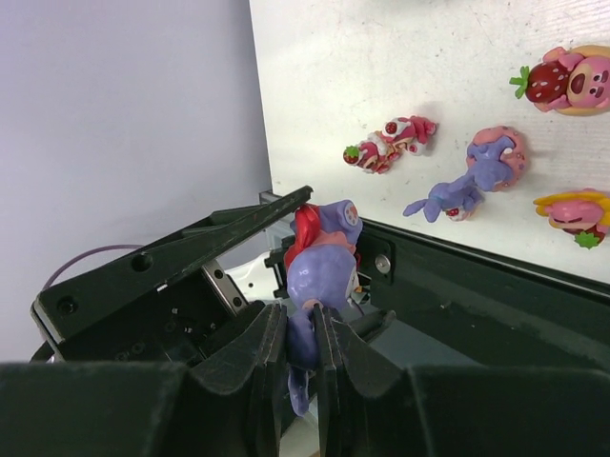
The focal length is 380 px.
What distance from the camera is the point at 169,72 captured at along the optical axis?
2.180 ft

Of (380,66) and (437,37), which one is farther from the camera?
(380,66)

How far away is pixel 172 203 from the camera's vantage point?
2.381ft

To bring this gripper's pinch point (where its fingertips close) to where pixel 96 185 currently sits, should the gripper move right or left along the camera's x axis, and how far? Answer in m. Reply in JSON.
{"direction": "left", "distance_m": 0.355}

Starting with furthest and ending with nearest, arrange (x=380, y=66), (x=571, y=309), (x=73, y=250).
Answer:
(x=73, y=250)
(x=380, y=66)
(x=571, y=309)

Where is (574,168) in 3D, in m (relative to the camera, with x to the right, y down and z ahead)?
(0.240, -0.052, 0.328)

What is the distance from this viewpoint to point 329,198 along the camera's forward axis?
641 millimetres

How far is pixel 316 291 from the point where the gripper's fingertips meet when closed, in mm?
12

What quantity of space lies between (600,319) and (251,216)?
1.153 ft

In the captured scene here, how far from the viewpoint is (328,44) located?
1.772ft

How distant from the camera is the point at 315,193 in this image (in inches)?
26.36

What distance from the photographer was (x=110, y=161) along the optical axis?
64.6cm

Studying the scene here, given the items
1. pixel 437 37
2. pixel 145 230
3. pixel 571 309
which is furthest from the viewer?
pixel 145 230

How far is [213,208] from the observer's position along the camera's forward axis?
77.6 centimetres

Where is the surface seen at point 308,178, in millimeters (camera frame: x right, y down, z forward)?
(10, -88, 677)

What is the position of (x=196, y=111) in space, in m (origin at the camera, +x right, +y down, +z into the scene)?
(-0.201, -0.219, 0.708)

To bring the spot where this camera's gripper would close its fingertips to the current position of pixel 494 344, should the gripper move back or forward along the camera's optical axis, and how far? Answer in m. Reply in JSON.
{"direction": "back", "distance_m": 0.068}

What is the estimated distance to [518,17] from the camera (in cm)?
33.2

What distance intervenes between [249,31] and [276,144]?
22.6 centimetres

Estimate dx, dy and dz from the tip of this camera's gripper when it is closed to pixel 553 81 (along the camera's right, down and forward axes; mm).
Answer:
(194, -130, 133)

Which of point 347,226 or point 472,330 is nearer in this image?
point 472,330

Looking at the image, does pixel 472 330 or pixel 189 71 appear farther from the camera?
pixel 189 71

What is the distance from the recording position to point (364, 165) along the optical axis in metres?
0.48

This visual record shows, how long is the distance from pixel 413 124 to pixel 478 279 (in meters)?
0.20

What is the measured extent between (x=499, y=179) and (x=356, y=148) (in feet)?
0.58

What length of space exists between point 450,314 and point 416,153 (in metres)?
0.37

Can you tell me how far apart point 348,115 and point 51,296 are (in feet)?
1.53
